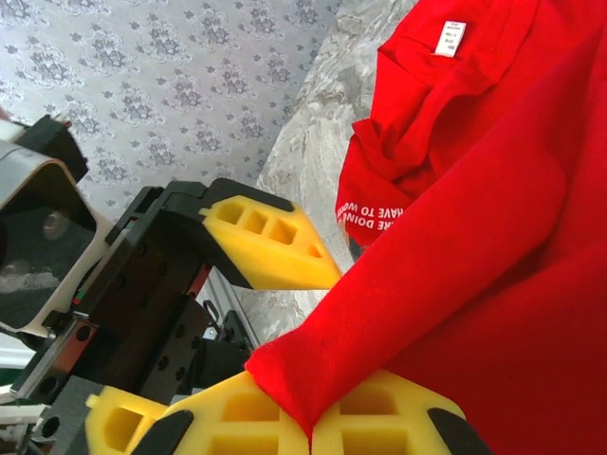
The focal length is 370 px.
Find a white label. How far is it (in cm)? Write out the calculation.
Pixel: (450, 39)
Endpoints: (443, 56), (456, 22)
Size in pixels = sqrt((456 - 443)**2 + (56 - 22)**2) = 36 px
Real size ~ 3.4 cm
Depth = focal length * real size / size in pixels = 370 * 3.4 / 36 = 34.9 cm
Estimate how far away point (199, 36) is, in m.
0.617
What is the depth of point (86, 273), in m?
0.141
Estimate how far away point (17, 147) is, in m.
0.104
